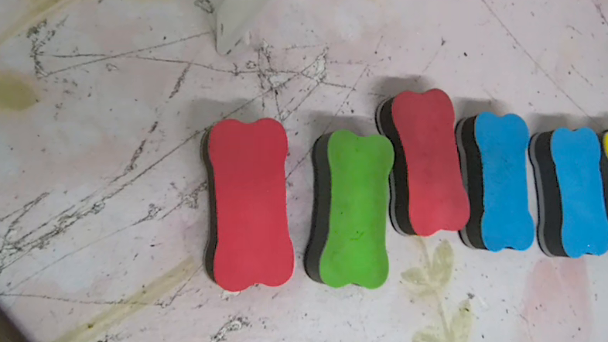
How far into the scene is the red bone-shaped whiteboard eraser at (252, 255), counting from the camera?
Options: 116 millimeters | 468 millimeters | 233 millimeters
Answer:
233 millimeters
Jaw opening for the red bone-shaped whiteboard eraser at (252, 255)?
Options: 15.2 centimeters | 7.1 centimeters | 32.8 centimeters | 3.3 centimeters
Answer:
3.3 centimeters
